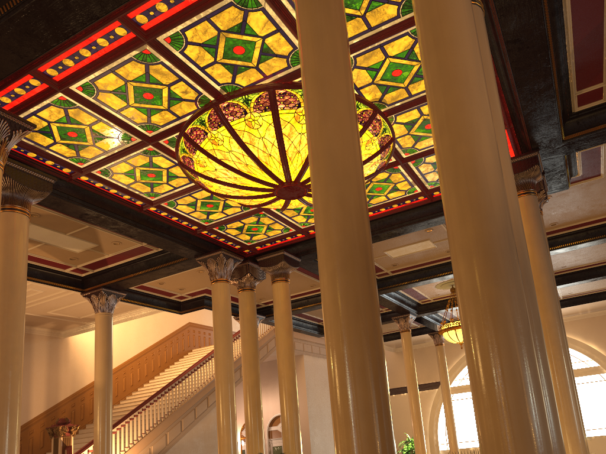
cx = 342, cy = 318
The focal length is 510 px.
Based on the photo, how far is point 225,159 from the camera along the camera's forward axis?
6.46m

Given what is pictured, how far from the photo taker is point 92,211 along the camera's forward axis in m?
7.61

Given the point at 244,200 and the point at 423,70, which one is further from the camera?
the point at 244,200

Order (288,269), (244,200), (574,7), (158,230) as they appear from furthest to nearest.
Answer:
(288,269), (158,230), (244,200), (574,7)

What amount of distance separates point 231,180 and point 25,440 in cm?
1148

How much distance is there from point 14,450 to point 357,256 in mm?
4912

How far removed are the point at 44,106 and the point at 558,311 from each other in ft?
22.4

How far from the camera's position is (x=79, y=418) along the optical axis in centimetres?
1571

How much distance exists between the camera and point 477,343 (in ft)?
8.60

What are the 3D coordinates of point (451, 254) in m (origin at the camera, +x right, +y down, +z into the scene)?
(0.59, -0.35, 2.85)

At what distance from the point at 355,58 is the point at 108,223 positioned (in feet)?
15.6

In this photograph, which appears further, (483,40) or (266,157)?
(266,157)

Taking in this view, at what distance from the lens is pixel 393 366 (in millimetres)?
26108

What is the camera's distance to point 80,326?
15363 millimetres

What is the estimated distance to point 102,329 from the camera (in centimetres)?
1094

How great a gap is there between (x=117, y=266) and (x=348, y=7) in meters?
7.65

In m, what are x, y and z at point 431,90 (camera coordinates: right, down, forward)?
(0.49, -1.33, 3.00)

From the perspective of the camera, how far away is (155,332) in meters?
19.2

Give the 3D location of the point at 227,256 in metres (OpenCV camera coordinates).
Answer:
(-2.21, -1.18, 9.74)

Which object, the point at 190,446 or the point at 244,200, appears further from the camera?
the point at 190,446

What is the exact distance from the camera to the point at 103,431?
34.4 ft

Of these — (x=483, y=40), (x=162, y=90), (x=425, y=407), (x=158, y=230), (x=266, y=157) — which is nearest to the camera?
(x=483, y=40)

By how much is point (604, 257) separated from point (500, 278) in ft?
42.8
